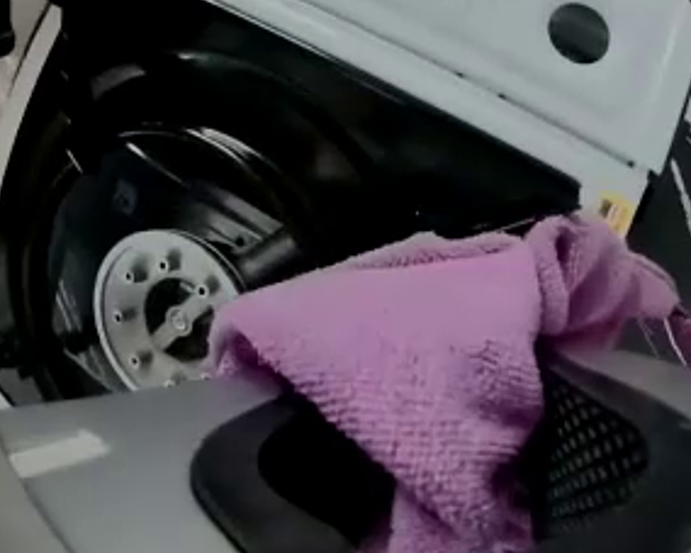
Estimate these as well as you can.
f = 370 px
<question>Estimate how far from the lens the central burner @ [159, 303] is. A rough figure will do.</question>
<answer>Approximately 14 centimeters</answer>
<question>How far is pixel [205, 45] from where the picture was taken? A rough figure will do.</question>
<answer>Approximately 11 centimeters</answer>
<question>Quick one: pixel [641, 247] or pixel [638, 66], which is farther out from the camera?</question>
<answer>Pixel [641, 247]</answer>
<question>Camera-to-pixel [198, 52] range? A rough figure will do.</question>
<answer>Approximately 11 centimeters</answer>
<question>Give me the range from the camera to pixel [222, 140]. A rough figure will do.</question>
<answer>Approximately 12 centimeters</answer>
